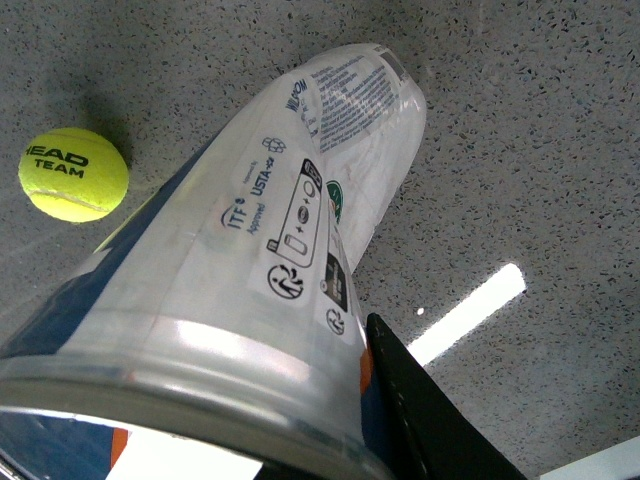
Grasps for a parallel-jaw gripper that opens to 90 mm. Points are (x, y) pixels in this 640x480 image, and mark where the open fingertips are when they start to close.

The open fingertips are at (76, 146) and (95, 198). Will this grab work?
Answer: No

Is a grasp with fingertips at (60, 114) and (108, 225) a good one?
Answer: Yes

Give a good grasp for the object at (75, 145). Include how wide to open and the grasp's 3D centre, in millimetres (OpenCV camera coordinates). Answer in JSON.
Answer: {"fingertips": [[45, 113], [114, 228]], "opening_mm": 86, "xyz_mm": [-167, -50, 278]}

